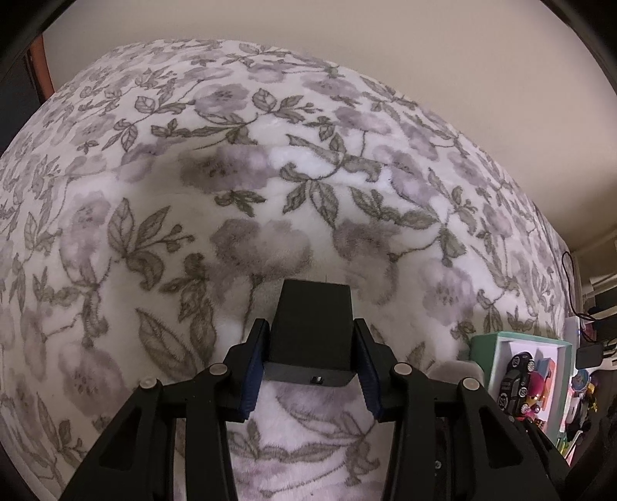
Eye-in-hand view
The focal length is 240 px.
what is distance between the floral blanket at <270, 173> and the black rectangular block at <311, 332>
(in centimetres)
I'd say 12.3 cm.
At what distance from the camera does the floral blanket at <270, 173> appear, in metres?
0.170 m, roughly.
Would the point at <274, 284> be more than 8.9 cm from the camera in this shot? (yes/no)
yes
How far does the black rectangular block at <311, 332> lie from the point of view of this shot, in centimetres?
It's about 10.6 cm away.
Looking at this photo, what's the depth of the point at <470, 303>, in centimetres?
Approximately 17.8 cm.
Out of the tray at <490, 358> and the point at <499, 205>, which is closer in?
It looks like the tray at <490, 358> is nearer.
